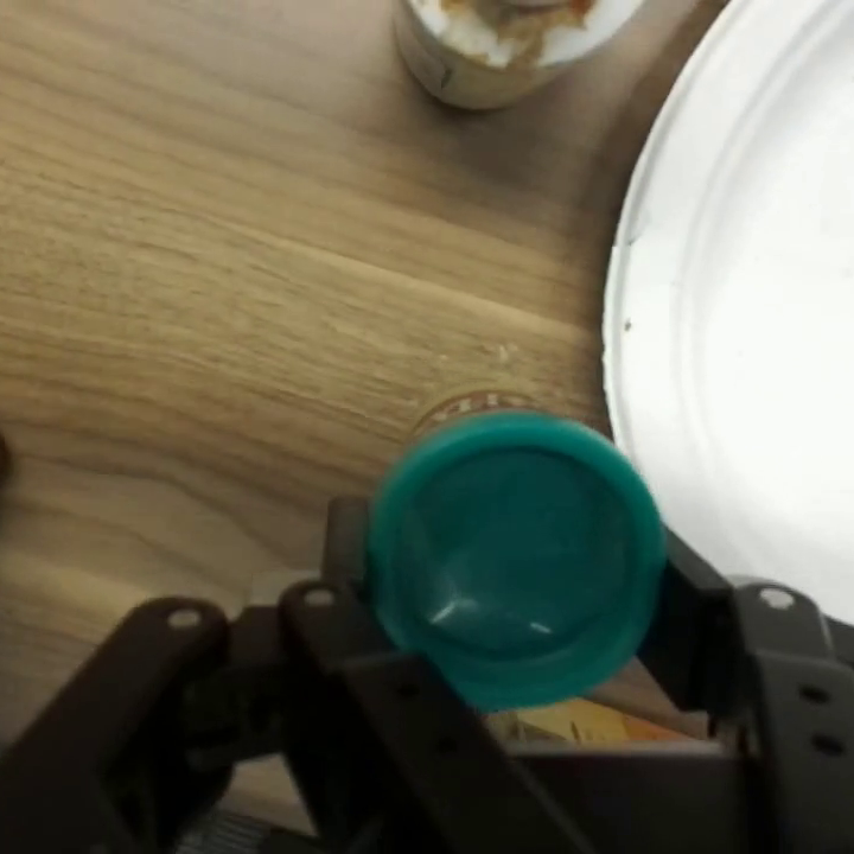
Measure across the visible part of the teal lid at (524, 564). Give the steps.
Real size ≈ 5.0 cm
Endpoints: (410, 449), (623, 663)
Apparent size = √((623 − 410)² + (663 − 449)²) = 302 px
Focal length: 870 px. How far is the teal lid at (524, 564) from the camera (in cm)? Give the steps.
Distance from the camera = focal length × real size ÷ apparent size = 870 × 5.0 ÷ 302 = 14.4 cm
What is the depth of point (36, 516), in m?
0.244
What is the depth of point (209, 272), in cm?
22.1
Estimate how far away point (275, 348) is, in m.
0.226
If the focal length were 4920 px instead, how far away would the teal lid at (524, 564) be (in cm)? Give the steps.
Distance from the camera = focal length × real size ÷ apparent size = 4920 × 5.0 ÷ 302 = 81.5 cm
